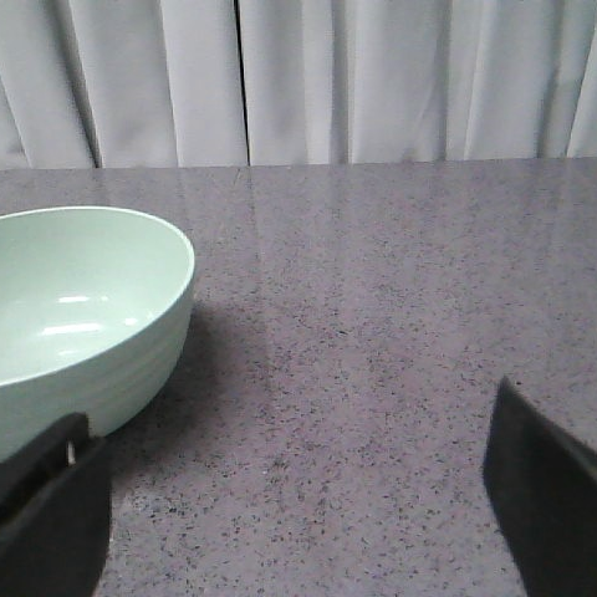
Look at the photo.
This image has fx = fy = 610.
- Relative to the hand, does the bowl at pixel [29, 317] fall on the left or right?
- left
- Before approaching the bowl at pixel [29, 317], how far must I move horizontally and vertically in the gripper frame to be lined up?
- left by 0.187 m, down by 0.108 m
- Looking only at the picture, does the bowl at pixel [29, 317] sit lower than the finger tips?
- no
